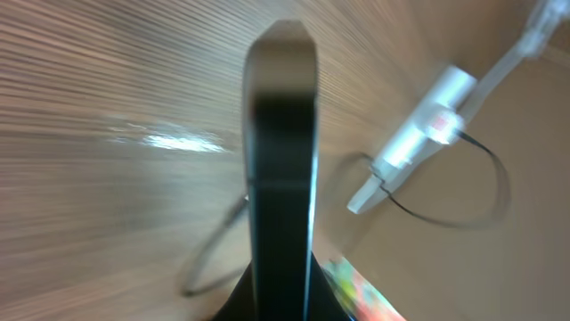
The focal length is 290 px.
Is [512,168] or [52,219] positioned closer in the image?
[52,219]

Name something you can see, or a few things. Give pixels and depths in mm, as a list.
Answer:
- phone [284, 169]: 47 mm

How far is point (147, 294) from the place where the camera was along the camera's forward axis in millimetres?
271

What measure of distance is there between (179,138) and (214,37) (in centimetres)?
6.2

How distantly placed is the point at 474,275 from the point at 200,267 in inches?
30.41

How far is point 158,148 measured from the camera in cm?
16.7

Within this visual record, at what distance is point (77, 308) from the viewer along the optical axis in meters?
0.21

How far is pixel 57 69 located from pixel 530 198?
907 mm

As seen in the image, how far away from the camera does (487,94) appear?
73.1cm

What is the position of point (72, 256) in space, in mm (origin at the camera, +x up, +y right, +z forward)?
(-59, -133, 178)

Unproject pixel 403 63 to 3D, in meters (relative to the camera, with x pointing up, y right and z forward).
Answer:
(0.103, 0.124, 0.304)

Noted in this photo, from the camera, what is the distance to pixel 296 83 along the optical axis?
0.140ft

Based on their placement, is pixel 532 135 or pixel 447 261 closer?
pixel 532 135

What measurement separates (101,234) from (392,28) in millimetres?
270

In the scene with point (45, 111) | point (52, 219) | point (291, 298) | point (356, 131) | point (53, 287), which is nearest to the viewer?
point (291, 298)

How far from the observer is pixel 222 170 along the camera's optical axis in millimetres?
221

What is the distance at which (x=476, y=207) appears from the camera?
0.76 meters

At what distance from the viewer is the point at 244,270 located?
1.339ft
